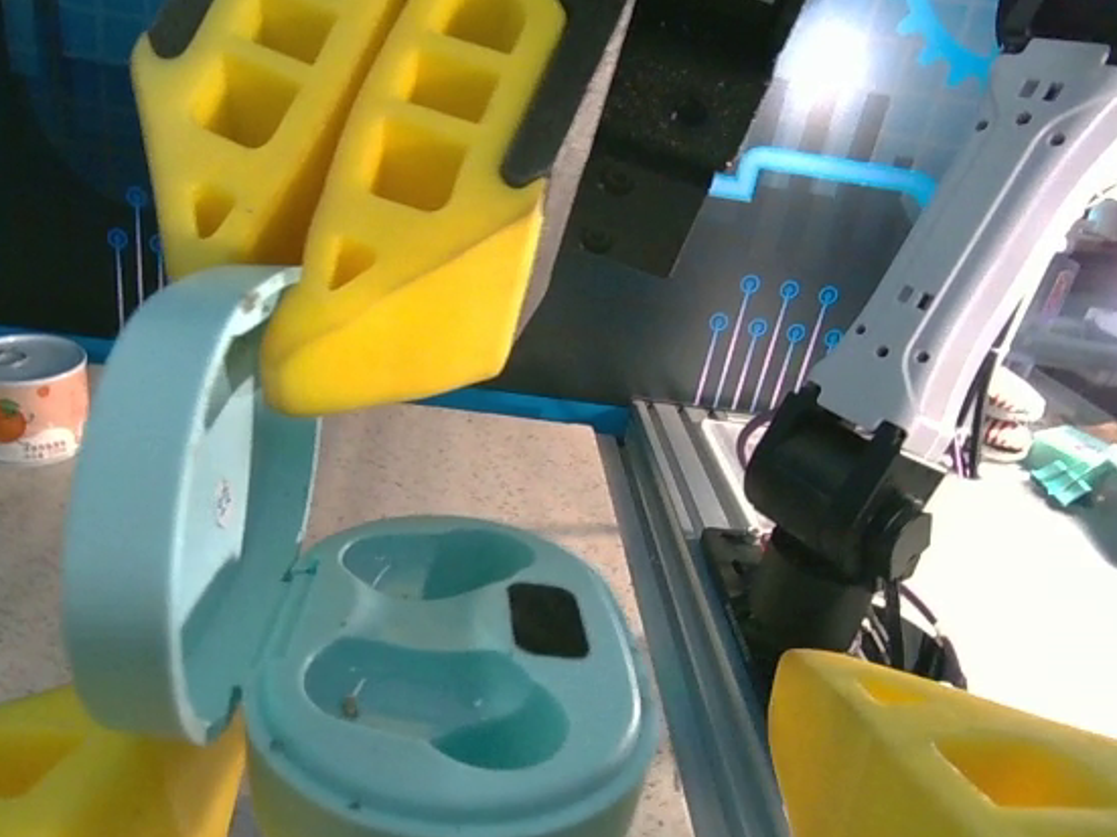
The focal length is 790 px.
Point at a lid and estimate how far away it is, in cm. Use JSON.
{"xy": [175, 562], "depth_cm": 5.3}
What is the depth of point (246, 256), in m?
0.087
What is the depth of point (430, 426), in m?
0.644
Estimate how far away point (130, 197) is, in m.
0.666
